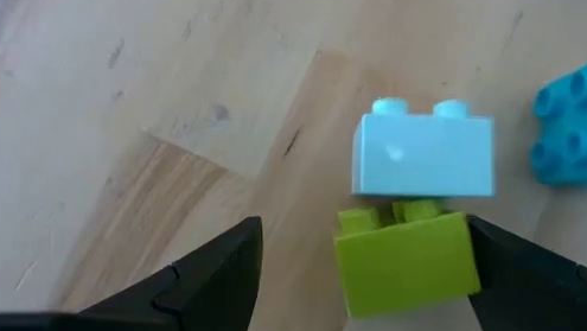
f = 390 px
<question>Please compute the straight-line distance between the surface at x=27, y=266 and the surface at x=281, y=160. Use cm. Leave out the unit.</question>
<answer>8.5</answer>
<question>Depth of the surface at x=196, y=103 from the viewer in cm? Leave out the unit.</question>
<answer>12.5</answer>
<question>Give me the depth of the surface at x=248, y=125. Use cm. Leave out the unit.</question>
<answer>12.4</answer>
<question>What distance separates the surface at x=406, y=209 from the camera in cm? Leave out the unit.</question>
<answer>9.1</answer>
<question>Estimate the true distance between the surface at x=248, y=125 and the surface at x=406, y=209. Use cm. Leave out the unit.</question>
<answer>5.8</answer>
